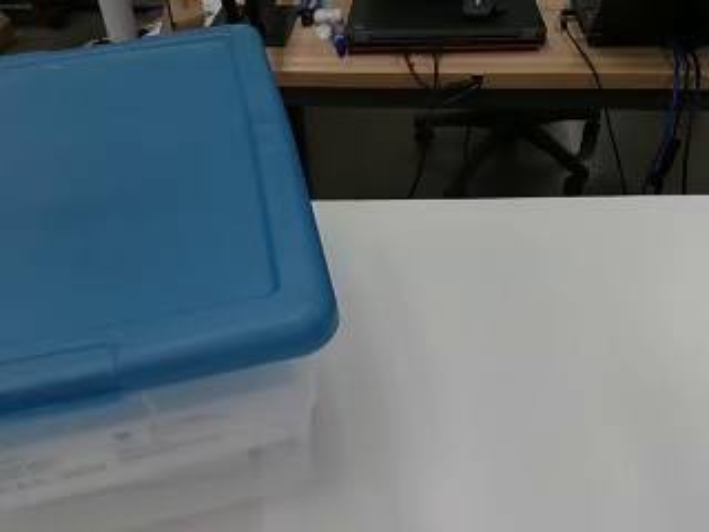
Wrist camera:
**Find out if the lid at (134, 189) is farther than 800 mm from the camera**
no

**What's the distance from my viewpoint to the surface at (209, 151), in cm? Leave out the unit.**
45.5

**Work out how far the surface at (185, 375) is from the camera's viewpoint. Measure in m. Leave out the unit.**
0.310

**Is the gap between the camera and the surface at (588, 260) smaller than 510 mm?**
no

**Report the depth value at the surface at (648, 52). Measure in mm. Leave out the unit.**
1191

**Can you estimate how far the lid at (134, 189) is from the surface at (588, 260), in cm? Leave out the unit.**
42.7

